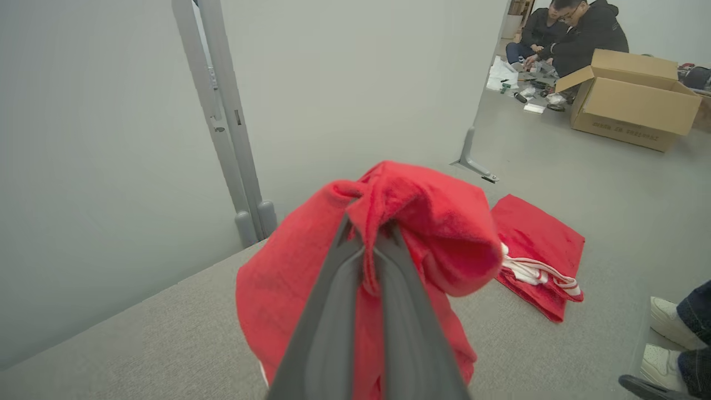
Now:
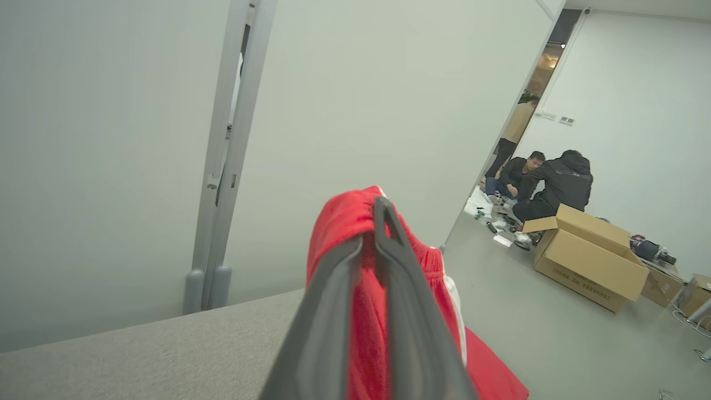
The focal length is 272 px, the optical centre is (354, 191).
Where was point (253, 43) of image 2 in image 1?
out of view
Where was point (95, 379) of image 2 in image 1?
[187, 318]
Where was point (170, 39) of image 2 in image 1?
out of view
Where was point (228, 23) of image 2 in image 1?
out of view
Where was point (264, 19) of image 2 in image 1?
out of view
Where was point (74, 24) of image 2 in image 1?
out of view
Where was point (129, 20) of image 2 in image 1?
out of view
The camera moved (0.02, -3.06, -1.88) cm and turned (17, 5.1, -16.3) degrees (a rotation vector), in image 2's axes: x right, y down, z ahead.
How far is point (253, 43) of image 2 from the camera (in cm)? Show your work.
Match in image 1: out of view, so can't triangulate
Depth ≈ 41.8 cm
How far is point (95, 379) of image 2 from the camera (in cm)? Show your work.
Match in image 1: (187, 318)
Lens distortion: too large to triangulate
Depth ≈ 28.4 cm
